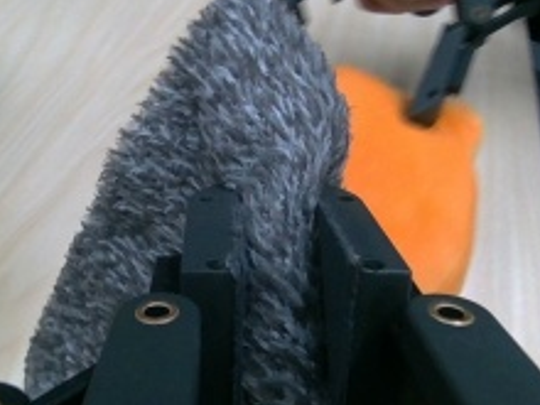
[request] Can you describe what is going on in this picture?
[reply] A black gripper is holding a fuzzy grey item between its two jaws. A soft orange item lies behind it on a pale wood-grain surface. At the top right, another dark mechanical part is touching the orange item, and a bit of what looks like skin shows at the edge.
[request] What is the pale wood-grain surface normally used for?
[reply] Putting things on
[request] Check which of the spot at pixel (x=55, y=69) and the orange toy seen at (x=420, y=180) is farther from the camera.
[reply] It's the spot at pixel (x=55, y=69).
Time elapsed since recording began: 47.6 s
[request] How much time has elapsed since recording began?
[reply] 47.6 s
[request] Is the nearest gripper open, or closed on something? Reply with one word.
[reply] Closed
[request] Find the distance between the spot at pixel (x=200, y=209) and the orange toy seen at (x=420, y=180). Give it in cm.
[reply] About 11.6 cm apart.
